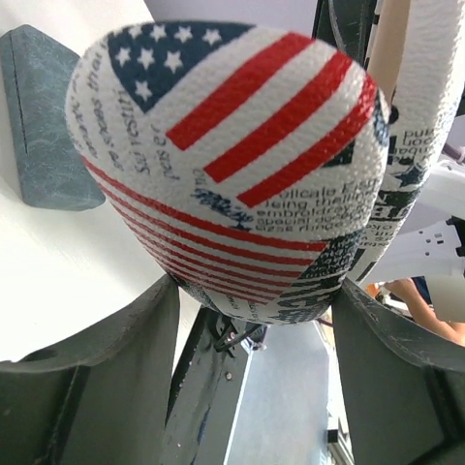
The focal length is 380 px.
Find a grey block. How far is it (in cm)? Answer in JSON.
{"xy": [56, 181], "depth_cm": 31.3}
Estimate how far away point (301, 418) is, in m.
0.741
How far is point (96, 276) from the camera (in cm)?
36.9
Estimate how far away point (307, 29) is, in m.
0.662
